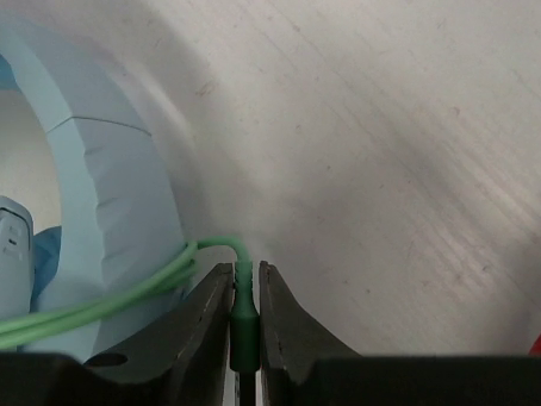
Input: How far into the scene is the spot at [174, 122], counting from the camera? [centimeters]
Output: 18.7 centimeters
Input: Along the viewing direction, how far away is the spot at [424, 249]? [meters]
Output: 0.164 meters
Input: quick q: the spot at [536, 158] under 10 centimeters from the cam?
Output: no
